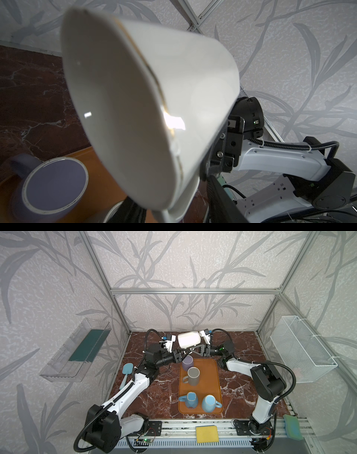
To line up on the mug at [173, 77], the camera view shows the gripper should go up.
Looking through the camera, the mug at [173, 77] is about 4.1 centimeters away.
